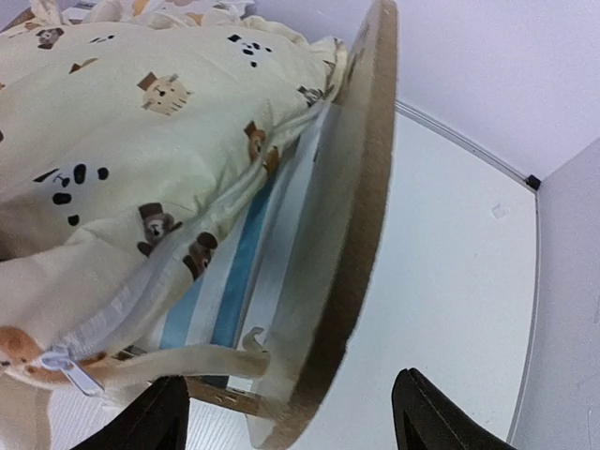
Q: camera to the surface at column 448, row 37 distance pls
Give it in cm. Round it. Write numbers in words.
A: Forty centimetres
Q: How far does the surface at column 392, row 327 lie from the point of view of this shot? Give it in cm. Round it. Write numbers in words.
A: Thirty-six centimetres
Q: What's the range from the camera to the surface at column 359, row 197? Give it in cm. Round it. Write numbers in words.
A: Twelve centimetres
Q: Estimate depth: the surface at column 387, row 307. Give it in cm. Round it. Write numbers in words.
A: Thirty-seven centimetres
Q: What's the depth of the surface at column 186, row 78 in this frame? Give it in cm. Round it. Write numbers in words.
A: Nineteen centimetres
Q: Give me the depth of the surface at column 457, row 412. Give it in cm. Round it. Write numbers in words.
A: Six centimetres
